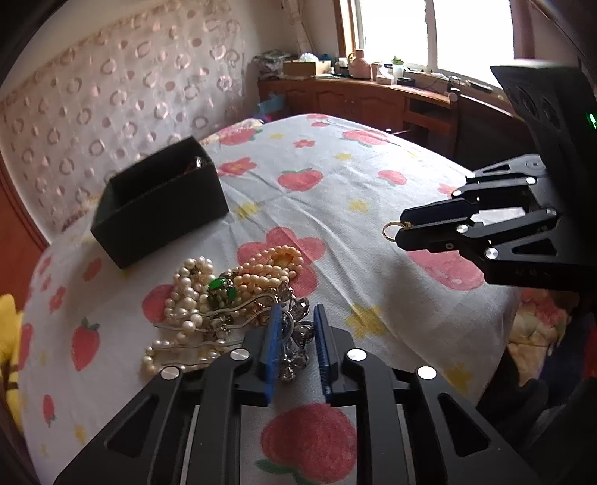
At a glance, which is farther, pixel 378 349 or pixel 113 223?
pixel 113 223

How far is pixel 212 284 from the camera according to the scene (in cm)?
13.8

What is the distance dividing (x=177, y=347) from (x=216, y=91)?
2.20 metres

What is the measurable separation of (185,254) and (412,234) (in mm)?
178

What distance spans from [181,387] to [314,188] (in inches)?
8.25

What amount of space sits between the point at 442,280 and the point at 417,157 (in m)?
0.21

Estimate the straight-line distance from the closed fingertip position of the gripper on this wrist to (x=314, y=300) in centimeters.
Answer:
1.7

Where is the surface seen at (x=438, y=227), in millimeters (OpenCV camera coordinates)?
(86, -16, 122)

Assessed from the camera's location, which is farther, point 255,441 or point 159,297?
point 159,297

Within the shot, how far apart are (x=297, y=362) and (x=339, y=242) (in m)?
0.10

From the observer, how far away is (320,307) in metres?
0.11

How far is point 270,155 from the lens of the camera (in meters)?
0.30

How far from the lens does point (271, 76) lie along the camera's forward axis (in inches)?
64.42

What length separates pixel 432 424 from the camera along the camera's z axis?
42mm

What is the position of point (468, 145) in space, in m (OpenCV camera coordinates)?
(0.542, -0.344, 0.518)

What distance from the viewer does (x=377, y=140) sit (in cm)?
31.1

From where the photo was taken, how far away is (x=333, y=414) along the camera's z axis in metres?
0.10

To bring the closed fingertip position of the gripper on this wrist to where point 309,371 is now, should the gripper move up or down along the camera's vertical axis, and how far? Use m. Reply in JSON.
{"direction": "down", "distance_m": 0.029}

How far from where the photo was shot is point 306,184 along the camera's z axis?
9.18 inches

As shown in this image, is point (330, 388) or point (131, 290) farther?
point (131, 290)

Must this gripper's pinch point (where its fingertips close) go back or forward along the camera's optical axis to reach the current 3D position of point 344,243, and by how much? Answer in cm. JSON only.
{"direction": "forward", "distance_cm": 4.2}

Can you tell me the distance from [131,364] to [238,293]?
9.9 cm

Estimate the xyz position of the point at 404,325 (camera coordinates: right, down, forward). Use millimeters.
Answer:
(64, 43, 124)

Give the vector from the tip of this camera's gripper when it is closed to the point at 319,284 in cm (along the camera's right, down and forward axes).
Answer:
(1.4, -1.5, 2.0)

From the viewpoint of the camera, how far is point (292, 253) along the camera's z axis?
0.16 metres

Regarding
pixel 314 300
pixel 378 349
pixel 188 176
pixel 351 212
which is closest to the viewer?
pixel 378 349

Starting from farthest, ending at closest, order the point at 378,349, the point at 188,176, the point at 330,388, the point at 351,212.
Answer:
the point at 351,212
the point at 188,176
the point at 378,349
the point at 330,388
